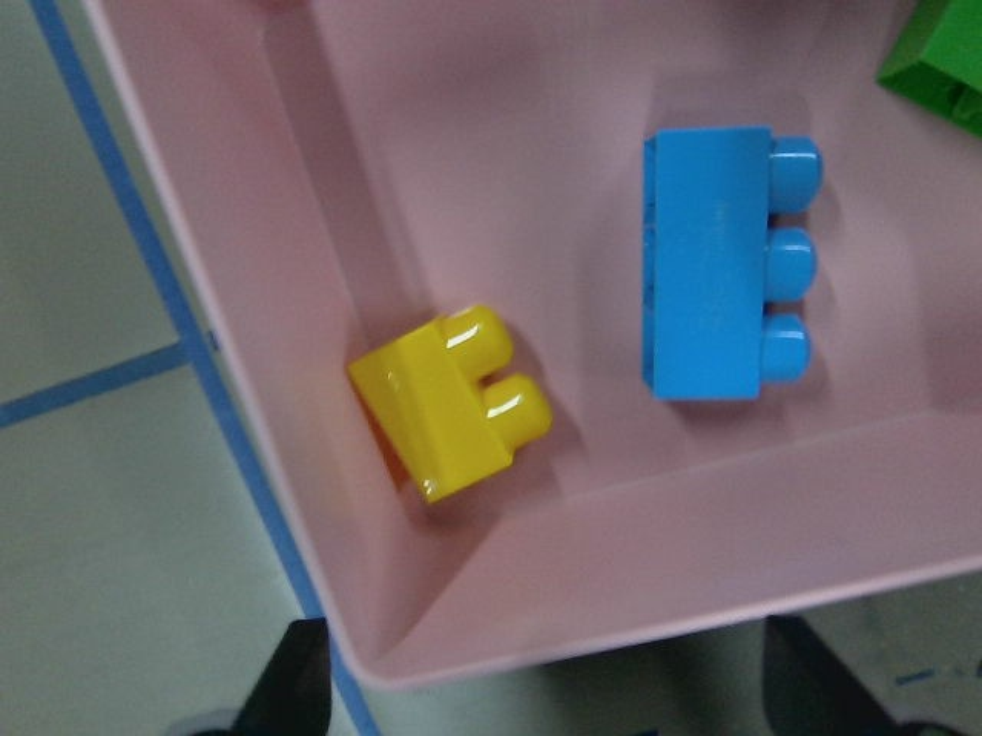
Q: vertical gripper-frame offset to the blue block @ <717, 264>? [centimetres]
A: up 8.4 centimetres
Q: To get my fingers lined up with the blue block @ <717, 264>, which way and how far do I move sideways? [centimetres]
A: right 6.4 centimetres
Q: How far should I advance the hand so its fingertips are level with the blue block @ <717, 264>? [centimetres]
A: about 9.8 centimetres
